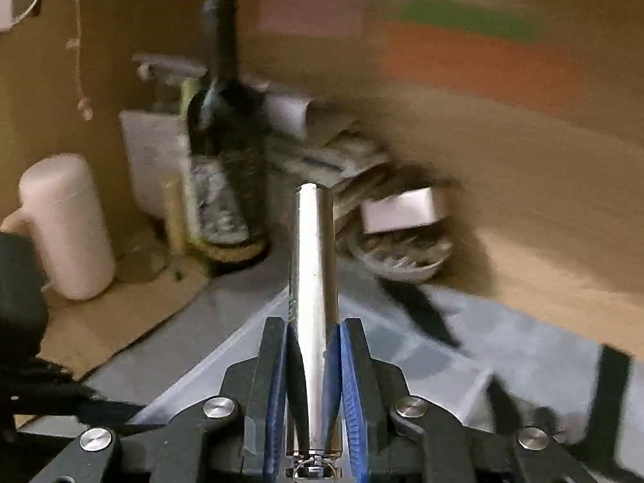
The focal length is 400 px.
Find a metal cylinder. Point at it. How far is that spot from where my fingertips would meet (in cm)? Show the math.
Where the fingertips would meet: pixel (312, 345), depth ≈ 12.9 cm
Metal cylinder: pixel (313, 341), depth ≈ 11.0 cm
Ahead = object depth - fingertip depth = 11.0 - 12.9 = -1.9 cm
Right of the fingertips ≈ 0.0 cm
Down from the fingertips ≈ -0.7 cm
Distance = sqrt(ahead^2 + right^2 + down^2) = sqrt((-1.9)^2 + 0.0^2 + (-0.7)^2) = 2.0 cm
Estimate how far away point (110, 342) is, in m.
0.354
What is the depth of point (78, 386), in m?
0.194
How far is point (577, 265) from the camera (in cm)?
36.2
